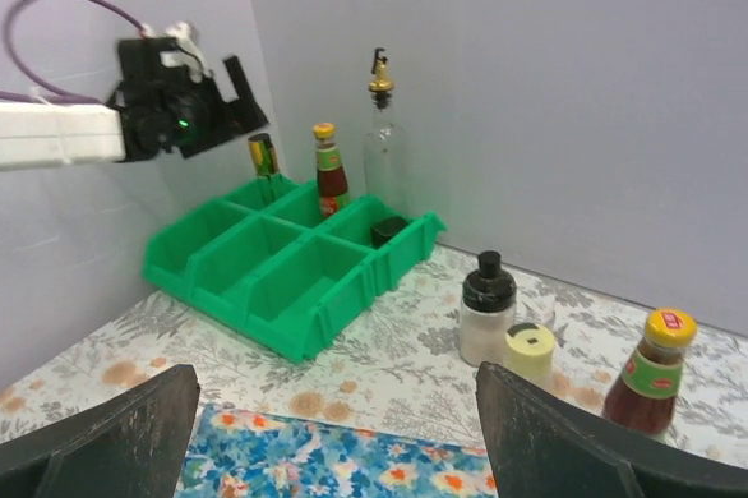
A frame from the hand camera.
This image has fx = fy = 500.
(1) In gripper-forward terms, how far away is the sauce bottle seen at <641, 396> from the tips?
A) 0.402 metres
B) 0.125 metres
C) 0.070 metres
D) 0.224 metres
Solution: B
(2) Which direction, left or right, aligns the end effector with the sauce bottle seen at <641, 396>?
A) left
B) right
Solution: B
